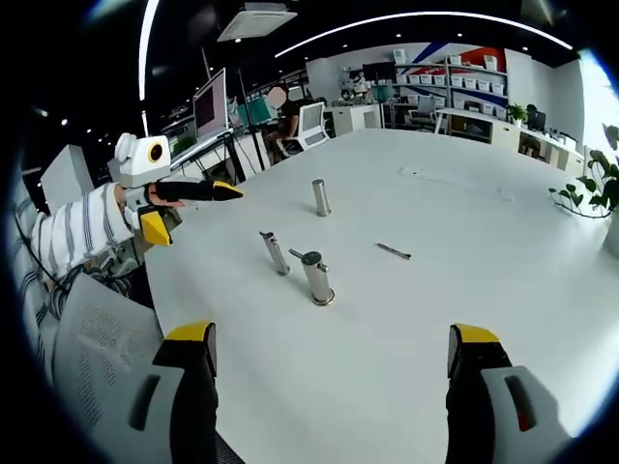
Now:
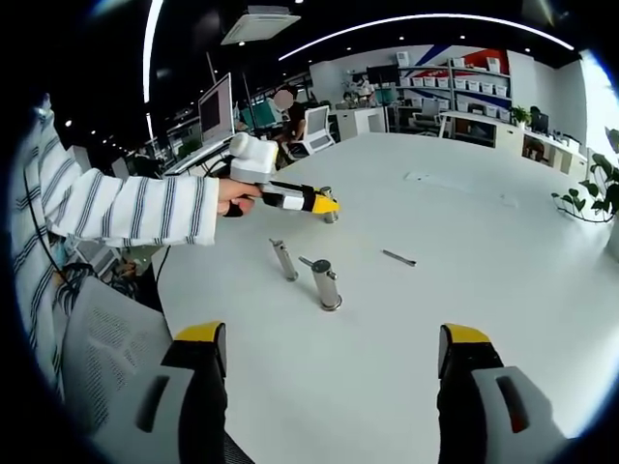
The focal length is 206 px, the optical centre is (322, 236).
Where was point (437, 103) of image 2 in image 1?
[433, 101]
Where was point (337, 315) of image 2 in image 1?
[329, 310]
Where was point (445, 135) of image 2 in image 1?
[441, 132]
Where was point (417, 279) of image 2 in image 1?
[412, 273]
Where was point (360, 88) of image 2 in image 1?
[356, 85]
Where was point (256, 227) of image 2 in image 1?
[246, 220]
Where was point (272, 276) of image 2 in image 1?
[263, 270]
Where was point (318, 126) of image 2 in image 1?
[313, 122]
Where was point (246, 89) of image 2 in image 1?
[241, 86]
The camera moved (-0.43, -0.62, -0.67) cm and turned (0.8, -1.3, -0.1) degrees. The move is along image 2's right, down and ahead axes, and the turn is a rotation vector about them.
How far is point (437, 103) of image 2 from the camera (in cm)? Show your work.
In image 1: (433, 101)
Lens distortion: too large to triangulate
Estimated depth ≈ 363.3 cm
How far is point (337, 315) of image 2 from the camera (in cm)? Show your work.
In image 1: (329, 310)
Lens distortion: small
Without the rotation = (329, 310) rotated by (-0.8, 1.3, 0.1) degrees = (334, 313)
Disparity in x = 334 − 337 = -3 px, too small to triangulate
Estimated depth ≈ 22.1 cm
